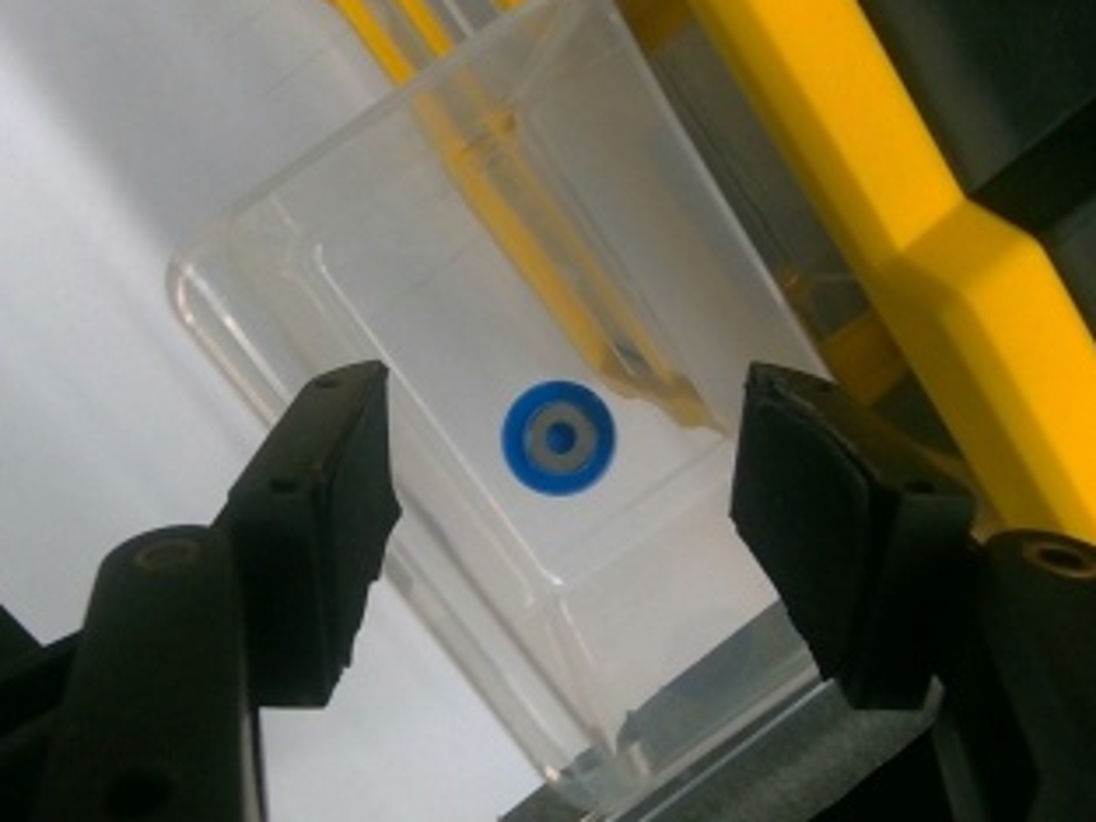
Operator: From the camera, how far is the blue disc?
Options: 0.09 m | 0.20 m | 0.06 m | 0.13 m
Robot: 0.20 m
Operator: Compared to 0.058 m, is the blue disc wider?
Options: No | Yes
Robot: No
